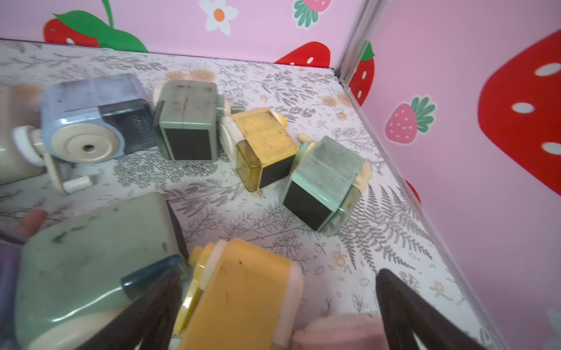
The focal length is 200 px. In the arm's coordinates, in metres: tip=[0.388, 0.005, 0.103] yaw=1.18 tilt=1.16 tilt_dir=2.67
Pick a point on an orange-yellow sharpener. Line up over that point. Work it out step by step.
Orange-yellow sharpener: pixel (242, 296)
Where the gripper would land: (265, 301)
Error right in the image ~ -0.016 m
Error up in the image ~ 0.001 m
Image right, in the arm's axes = (cos(yaw), sin(yaw)) = (cos(1.18), sin(1.18)) = (0.381, 0.925)
Image up, in the arm's axes = (-sin(yaw), cos(yaw)) = (-0.925, 0.381)
Move = error right * image right + error up * image up = -0.016 * (0.381, 0.925) + 0.001 * (-0.925, 0.381) = (-0.007, -0.014) m
Goal = tip + move = (0.388, 0.005) + (-0.007, -0.014) = (0.381, -0.009) m
Distance to move = sqrt((-0.007)**2 + (-0.014)**2) = 0.016 m
Lined up before moving (within 0.02 m)? 0.016 < 0.02, so yes
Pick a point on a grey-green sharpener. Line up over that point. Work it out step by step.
Grey-green sharpener: pixel (91, 257)
Where the gripper would land: (265, 301)
Error right in the image ~ -0.105 m
Error up in the image ~ 0.014 m
Image right, in the arm's axes = (cos(yaw), sin(yaw)) = (cos(1.18), sin(1.18)) = (0.381, 0.925)
Image up, in the arm's axes = (-sin(yaw), cos(yaw)) = (-0.925, 0.381)
Move = error right * image right + error up * image up = -0.105 * (0.381, 0.925) + 0.014 * (-0.925, 0.381) = (-0.053, -0.092) m
Goal = tip + move = (0.388, 0.005) + (-0.053, -0.092) = (0.335, -0.087) m
Distance to move = sqrt((-0.053)**2 + (-0.092)**2) = 0.106 m
Lined up before moving (within 0.02 m)? 0.106 >= 0.02, so no
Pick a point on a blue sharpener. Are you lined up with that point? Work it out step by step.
Blue sharpener: pixel (91, 121)
Where the gripper would land: (265, 301)
Error right in the image ~ -0.166 m
Error up in the image ~ 0.121 m
Image right, in the arm's axes = (cos(yaw), sin(yaw)) = (cos(1.18), sin(1.18)) = (0.381, 0.925)
Image up, in the arm's axes = (-sin(yaw), cos(yaw)) = (-0.925, 0.381)
Move = error right * image right + error up * image up = -0.166 * (0.381, 0.925) + 0.121 * (-0.925, 0.381) = (-0.175, -0.107) m
Goal = tip + move = (0.388, 0.005) + (-0.175, -0.107) = (0.213, -0.102) m
Distance to move = sqrt((-0.175)**2 + (-0.107)**2) = 0.205 m
Lined up (within 0.02 m)? 0.205 >= 0.02, so no
